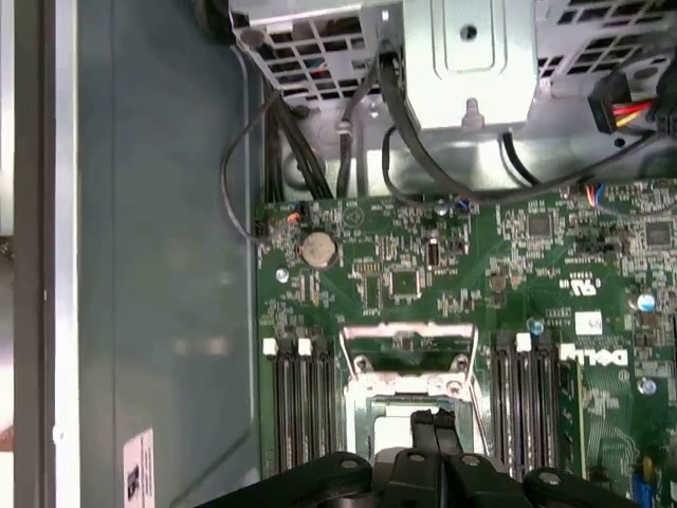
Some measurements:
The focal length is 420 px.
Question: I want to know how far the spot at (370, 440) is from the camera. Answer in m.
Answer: 0.234 m.

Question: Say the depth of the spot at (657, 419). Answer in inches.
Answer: 8.4 in.

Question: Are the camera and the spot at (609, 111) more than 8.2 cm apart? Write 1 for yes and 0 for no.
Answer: 1

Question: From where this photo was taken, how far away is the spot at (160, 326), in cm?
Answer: 16.2 cm.

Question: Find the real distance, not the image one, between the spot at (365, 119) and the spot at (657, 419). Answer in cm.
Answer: 23.0 cm.

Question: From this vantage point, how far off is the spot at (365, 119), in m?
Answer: 0.259 m.

